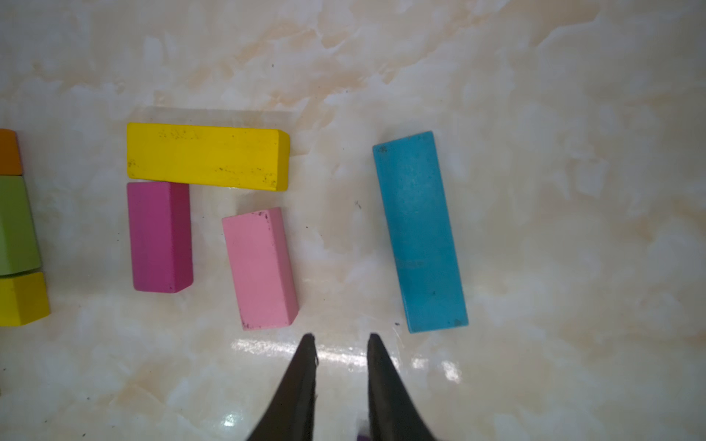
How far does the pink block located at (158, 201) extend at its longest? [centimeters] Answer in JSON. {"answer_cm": 6.0}
